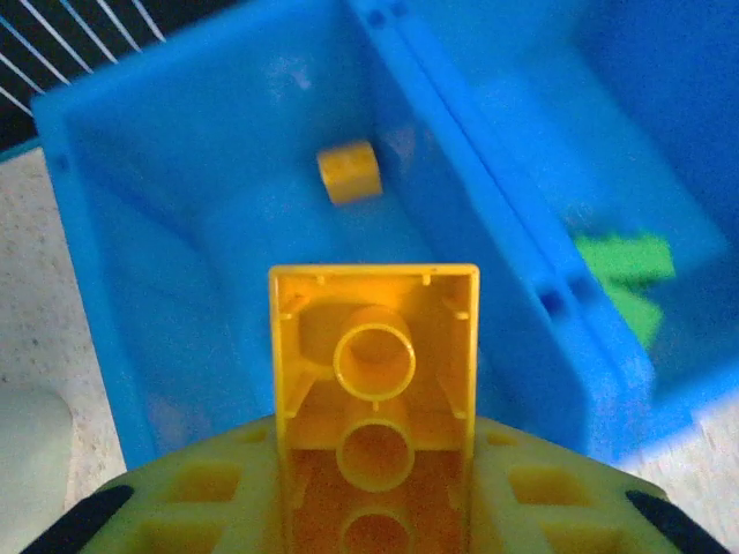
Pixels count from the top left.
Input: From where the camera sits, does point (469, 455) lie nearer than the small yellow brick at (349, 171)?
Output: Yep
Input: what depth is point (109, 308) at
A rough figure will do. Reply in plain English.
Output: The distance from the camera to point (109, 308) is 16 centimetres.
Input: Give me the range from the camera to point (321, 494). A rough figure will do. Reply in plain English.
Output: As far as I can tell, point (321, 494) is 7 centimetres from the camera.
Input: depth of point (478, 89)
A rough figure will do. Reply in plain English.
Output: Point (478, 89) has a depth from the camera of 29 centimetres.
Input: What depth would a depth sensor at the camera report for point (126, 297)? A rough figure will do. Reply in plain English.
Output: Point (126, 297) has a depth from the camera of 18 centimetres.
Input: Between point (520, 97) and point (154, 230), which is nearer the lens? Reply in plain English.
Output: For point (154, 230) versus point (520, 97), closer to the camera is point (154, 230).
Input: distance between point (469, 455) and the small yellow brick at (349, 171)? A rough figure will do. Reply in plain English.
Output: Point (469, 455) and the small yellow brick at (349, 171) sit about 21 centimetres from each other.
